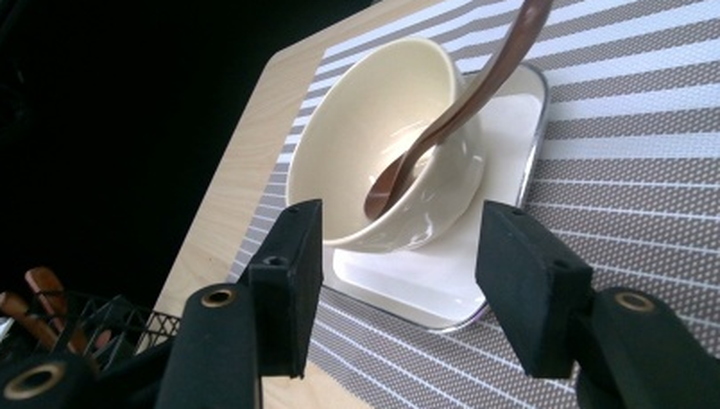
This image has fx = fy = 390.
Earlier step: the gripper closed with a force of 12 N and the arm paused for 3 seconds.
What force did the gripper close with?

The gripper closed with a force of 12 N.

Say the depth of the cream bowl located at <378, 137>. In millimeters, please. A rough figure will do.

260 mm

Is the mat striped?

Yes, it has stripes.

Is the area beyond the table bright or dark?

Dark

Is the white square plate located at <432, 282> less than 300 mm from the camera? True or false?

true

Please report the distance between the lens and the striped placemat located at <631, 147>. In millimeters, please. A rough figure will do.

172 mm

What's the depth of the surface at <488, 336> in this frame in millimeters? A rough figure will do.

186 mm

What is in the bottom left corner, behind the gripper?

It is a black wire basket holding things with brown handles.

